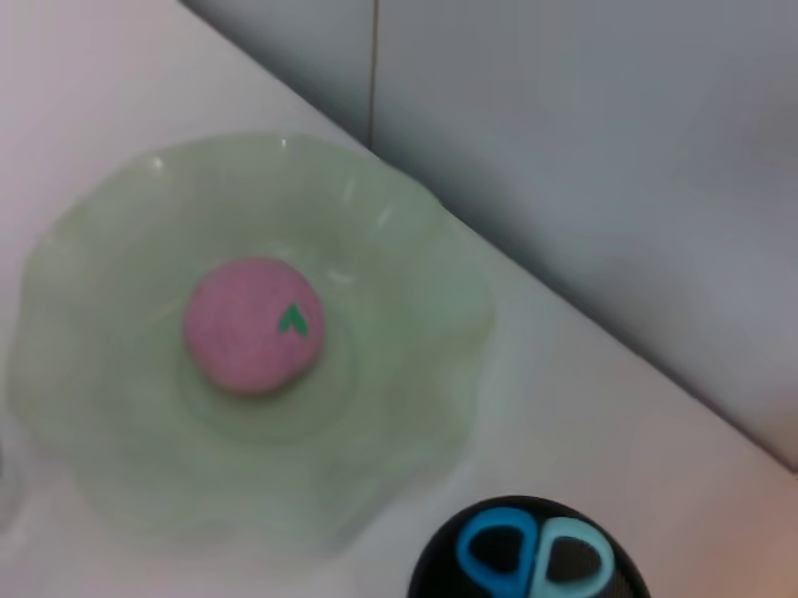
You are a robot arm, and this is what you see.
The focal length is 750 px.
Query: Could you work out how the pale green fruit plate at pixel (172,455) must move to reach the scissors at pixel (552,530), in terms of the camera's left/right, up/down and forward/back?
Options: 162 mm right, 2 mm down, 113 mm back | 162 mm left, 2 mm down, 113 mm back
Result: 162 mm right, 2 mm down, 113 mm back
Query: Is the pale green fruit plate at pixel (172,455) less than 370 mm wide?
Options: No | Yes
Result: Yes
